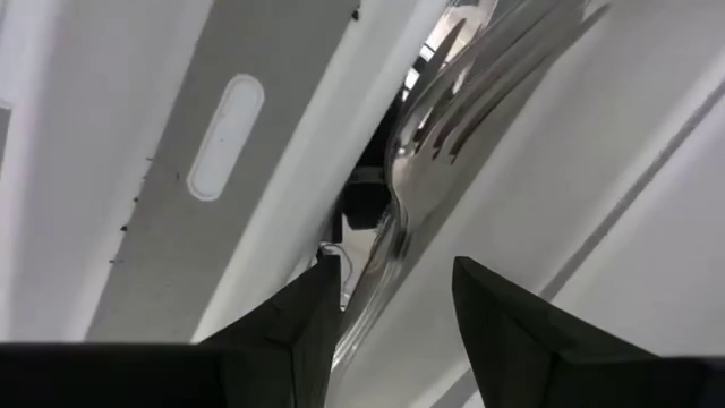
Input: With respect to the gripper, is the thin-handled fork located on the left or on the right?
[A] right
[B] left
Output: A
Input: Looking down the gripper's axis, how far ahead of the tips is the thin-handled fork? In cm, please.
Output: 2.2 centimeters
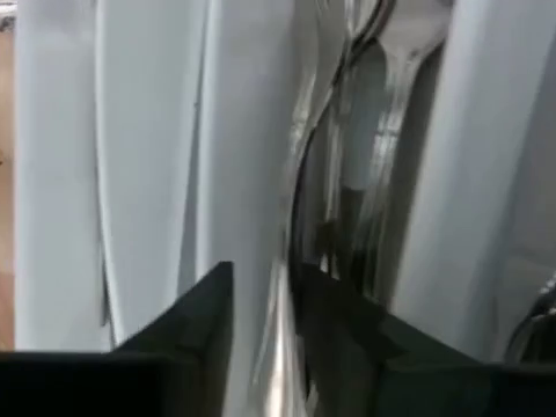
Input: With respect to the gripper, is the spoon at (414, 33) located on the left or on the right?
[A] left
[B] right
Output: B
